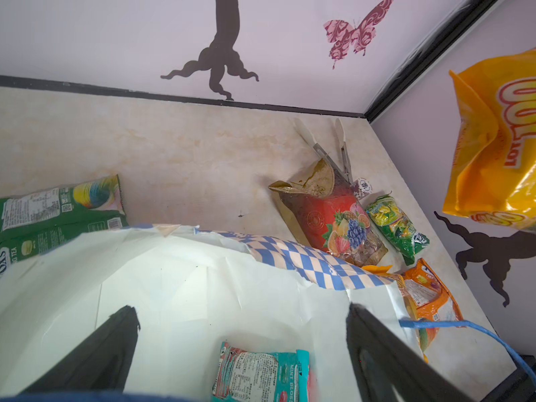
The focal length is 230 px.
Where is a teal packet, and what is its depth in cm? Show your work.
Location: (261, 376)
Edge pixels: (218, 371), (308, 376)
Size in the image = √((308 − 218)² + (376 − 371)²) = 90 px
Actual size ≈ 11.3 cm
Depth = focal length × actual size / size in the image = 230 × 11.3 / 90 = 28.9 cm
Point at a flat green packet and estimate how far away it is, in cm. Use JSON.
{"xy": [50, 222], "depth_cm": 31.3}
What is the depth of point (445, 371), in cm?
43.7
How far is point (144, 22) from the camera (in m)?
0.435
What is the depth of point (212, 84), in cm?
58.5
